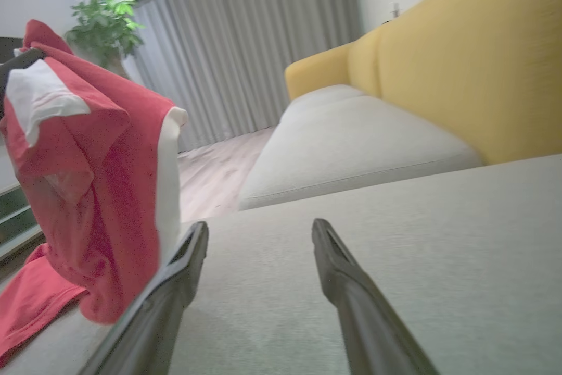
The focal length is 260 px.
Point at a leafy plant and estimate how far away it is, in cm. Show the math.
Position in the image: (103, 24)
Edges: (77, 22), (142, 42)
Apparent span = √((142 − 77)² + (42 − 22)²) = 68 px
Actual span ≈ 72.4 cm
Depth = focal length × actual span / apparent span = 260 × 72.4 / 68 = 276.8 cm
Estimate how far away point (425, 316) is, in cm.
18.5
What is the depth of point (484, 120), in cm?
51.8
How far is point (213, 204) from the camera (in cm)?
163.9
